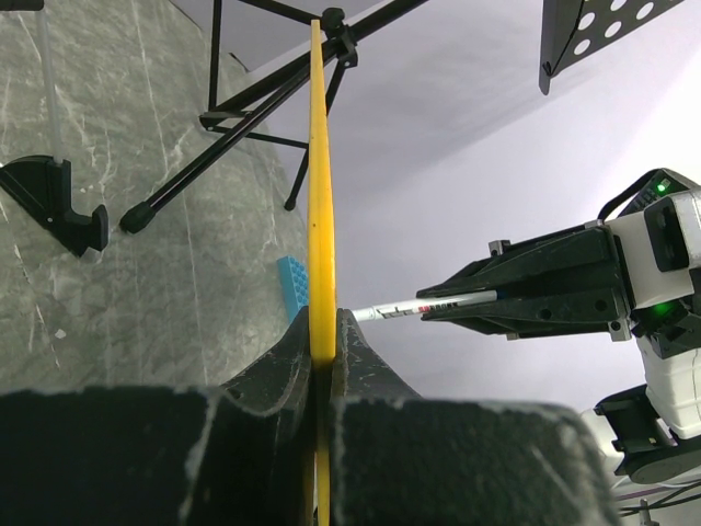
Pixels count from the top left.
[request] At what distance from the camera does point (x=338, y=196) appear? Report lengths in cm. Round it.
[reply] 86
[request] Point (x=406, y=56) is how far from the camera? Report lengths in cm. Round it.
[reply] 82
[request] Under 100 cm from the camera, point (x=420, y=214)? True or false?
[reply] true
[request] Let me know the depth of point (x=480, y=193). Report lengths in cm. Round it.
[reply] 80
[request] How far are point (x=338, y=196) and point (x=282, y=322) from each other? Report lengths in cm. Round it.
[reply] 36
[request] Distance from point (x=126, y=134) to point (x=420, y=214)? Report lengths in cm. Round it.
[reply] 55
